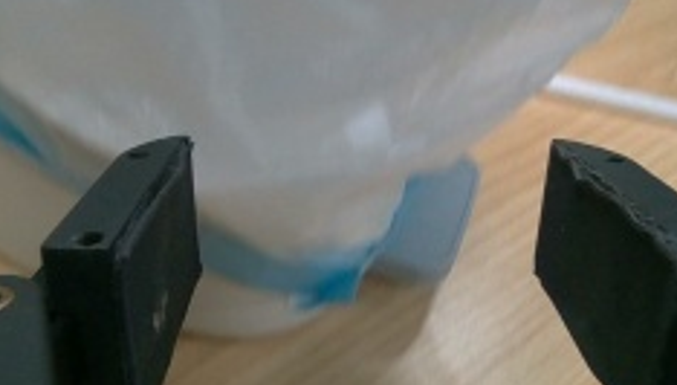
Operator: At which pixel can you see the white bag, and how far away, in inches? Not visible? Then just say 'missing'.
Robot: [296, 21], 4 in
